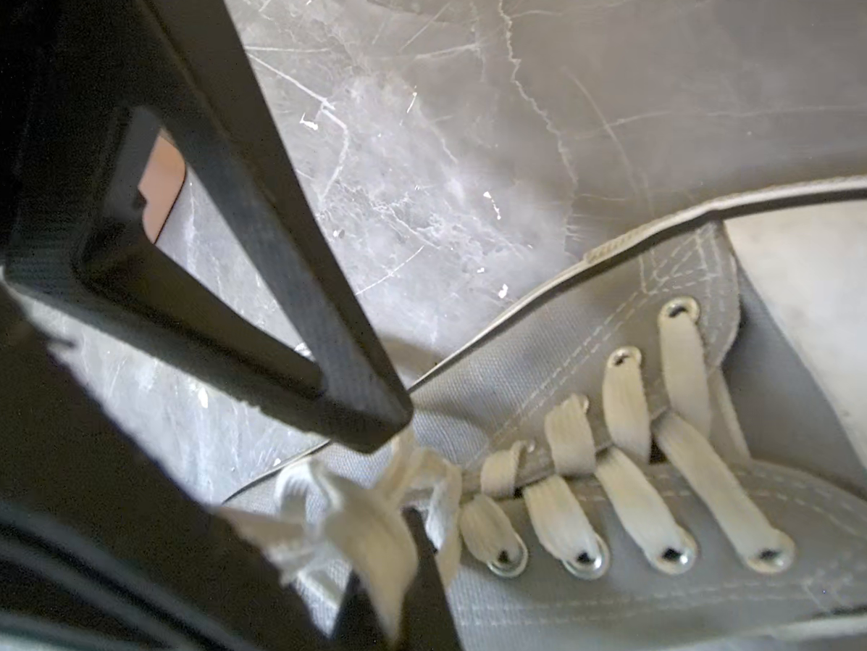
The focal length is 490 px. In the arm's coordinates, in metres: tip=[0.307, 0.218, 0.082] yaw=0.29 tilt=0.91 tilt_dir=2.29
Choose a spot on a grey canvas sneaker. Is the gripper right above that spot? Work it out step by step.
Grey canvas sneaker: at (744, 437)
Spot straight below the gripper: (432, 517)
Gap right in the picture ≈ 0.064 m
Gap up in the picture ≈ 0.016 m
Picture right, in the arm's axes = (cos(yaw), sin(yaw)) = (cos(0.29), sin(0.29)) = (0.958, 0.286)
Picture up, in the arm's axes = (-sin(yaw), cos(yaw)) = (-0.286, 0.958)
Move = gap right * picture right + gap up * picture up = 0.064 * (0.958, 0.286) + 0.016 * (-0.286, 0.958) = (0.057, 0.034) m
Target = tip + move = (0.307, 0.218) + (0.057, 0.034) = (0.364, 0.252) m
Length of the move = sqrt(0.057^2 + 0.034^2) = 0.066 m
Lined up (within 0.02 m)? 0.066 >= 0.02, so no
